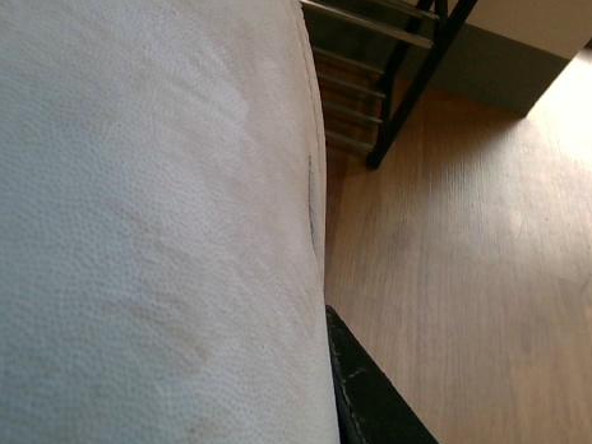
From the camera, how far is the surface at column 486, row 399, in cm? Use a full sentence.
The distance from the camera to the surface at column 486, row 399 is 57.6 cm.
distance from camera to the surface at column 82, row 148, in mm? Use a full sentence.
Measured from the camera, the surface at column 82, row 148 is 57 mm away.
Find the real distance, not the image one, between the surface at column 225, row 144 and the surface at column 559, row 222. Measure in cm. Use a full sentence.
Going straight from the surface at column 225, row 144 to the surface at column 559, row 222 covers 82.5 cm.
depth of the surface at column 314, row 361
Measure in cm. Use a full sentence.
The camera is separated from the surface at column 314, row 361 by 7.2 cm.
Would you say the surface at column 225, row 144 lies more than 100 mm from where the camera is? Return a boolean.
false
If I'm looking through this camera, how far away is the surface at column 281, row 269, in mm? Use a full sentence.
Along the camera's viewing axis, the surface at column 281, row 269 is 70 mm out.
